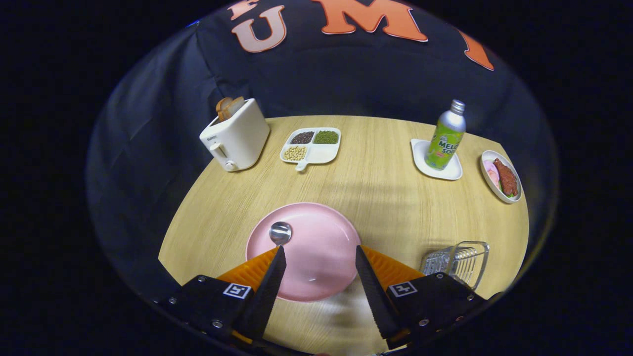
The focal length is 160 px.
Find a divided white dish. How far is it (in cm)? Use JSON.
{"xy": [311, 145], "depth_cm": 43.5}
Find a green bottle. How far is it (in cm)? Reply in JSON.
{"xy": [446, 136], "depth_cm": 23.5}
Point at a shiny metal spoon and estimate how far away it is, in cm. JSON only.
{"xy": [280, 233], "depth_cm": 28.4}
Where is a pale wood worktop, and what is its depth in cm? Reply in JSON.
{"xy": [376, 183], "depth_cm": 33.5}
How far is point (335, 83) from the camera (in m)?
0.508
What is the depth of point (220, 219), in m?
0.345
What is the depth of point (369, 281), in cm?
8.9
